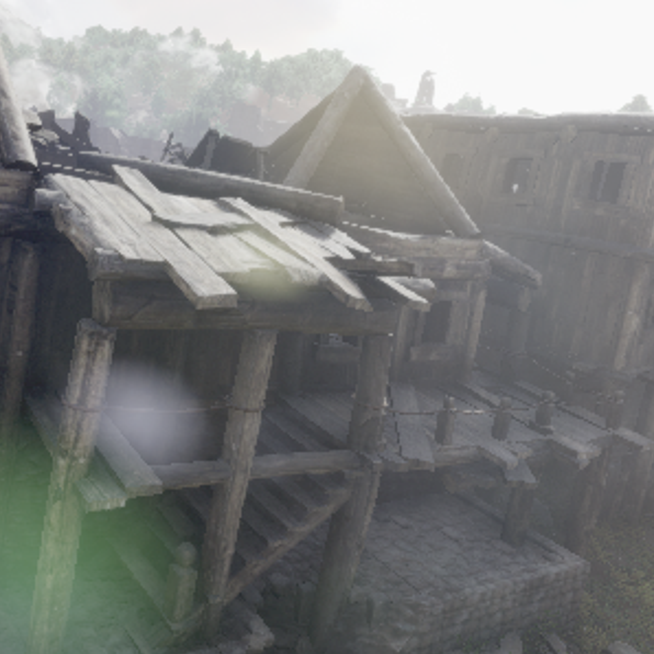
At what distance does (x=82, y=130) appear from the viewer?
16.0 m

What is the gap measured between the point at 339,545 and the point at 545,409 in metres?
5.27

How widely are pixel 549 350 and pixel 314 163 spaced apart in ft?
26.3

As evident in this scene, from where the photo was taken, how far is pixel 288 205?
36.9 ft

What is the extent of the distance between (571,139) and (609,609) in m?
10.8

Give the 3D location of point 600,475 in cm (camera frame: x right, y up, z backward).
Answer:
(545, -305, -1566)

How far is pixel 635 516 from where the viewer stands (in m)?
19.6

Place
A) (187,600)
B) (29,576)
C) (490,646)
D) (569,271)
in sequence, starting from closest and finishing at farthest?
(187,600)
(29,576)
(490,646)
(569,271)

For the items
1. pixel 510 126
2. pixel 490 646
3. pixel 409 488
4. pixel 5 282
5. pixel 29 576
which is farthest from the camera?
pixel 510 126

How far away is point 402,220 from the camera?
631 inches

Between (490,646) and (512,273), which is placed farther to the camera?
(512,273)

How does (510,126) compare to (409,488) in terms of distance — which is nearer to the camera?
(409,488)

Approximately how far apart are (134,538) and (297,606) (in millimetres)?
2809

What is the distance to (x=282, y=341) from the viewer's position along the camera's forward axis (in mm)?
12068

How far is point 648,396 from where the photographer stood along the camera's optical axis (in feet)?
63.7

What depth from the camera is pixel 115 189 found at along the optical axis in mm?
9033

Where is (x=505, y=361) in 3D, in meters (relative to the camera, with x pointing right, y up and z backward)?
(3.93, -0.78, -17.05)

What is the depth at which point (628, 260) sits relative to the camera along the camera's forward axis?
17584 mm

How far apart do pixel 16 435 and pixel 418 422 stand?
667 cm

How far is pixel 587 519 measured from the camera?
1585 cm

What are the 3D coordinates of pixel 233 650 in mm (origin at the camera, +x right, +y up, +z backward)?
(-1291, -4326, -9309)

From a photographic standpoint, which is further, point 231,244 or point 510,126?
point 510,126

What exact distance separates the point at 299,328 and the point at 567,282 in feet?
36.7
